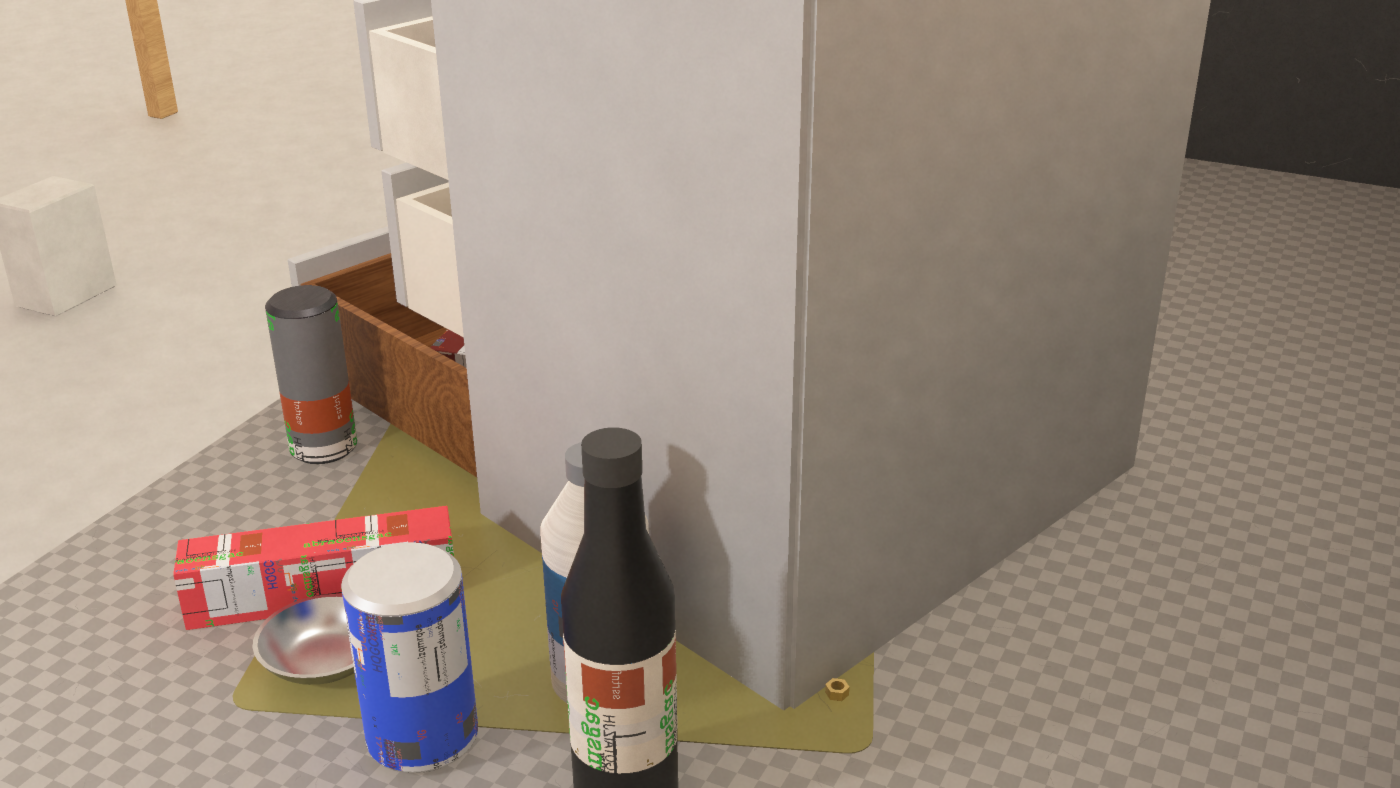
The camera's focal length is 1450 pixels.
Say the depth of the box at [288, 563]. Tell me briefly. 0.949 meters or so.
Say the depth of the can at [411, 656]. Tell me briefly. 0.794 meters or so.
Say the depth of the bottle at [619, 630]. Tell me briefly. 0.737 meters or so.
